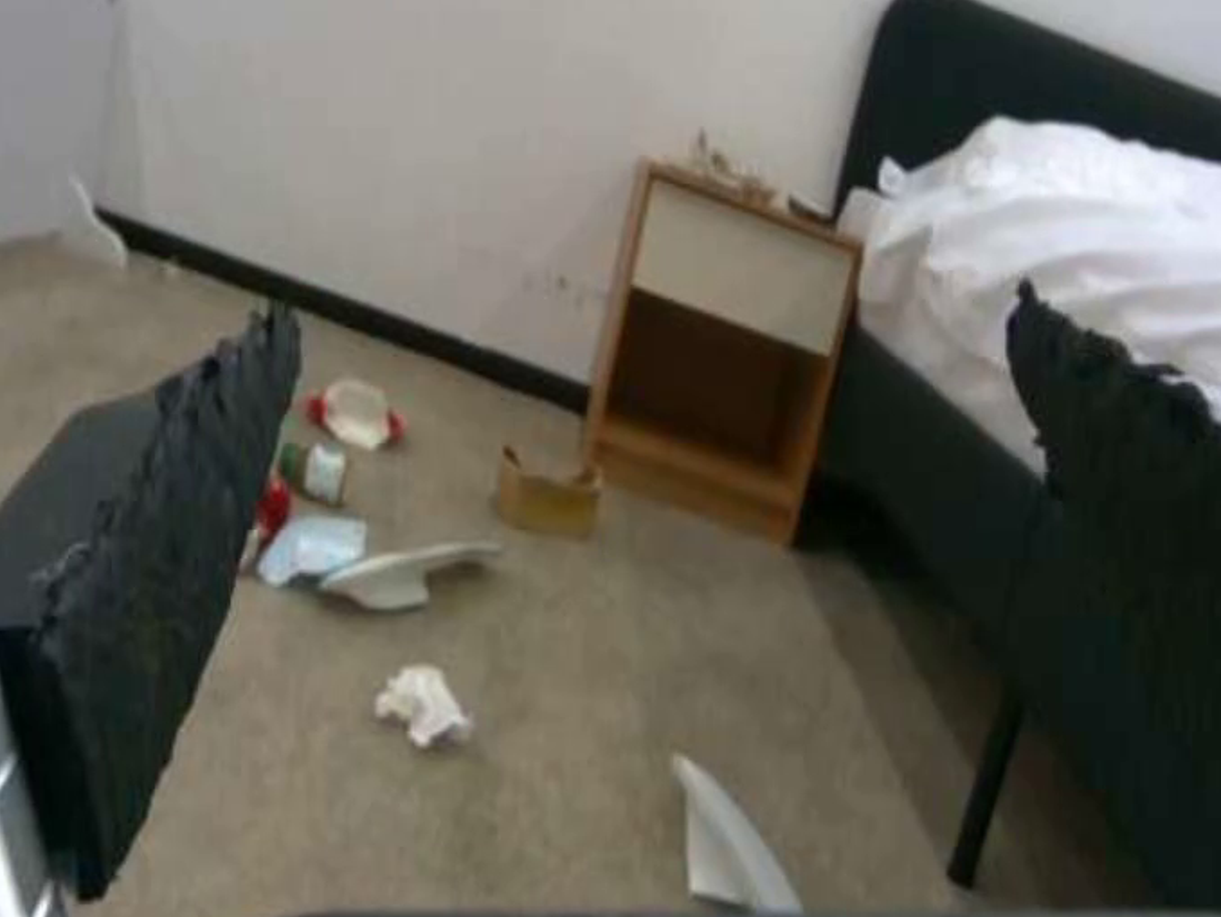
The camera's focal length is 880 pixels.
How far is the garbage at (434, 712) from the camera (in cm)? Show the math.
Actual size: about 8.9 cm
Opposite edges: (390, 681), (468, 736)
Size in pixels = sqrt((468 - 390)^2 + (736 - 681)^2) = 95 px
Depth = focal length * actual size / size in pixels = 880 * 8.9 / 95 = 82.4 cm
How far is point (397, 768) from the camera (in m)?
0.809
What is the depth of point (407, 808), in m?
0.774
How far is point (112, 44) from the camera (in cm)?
180.1
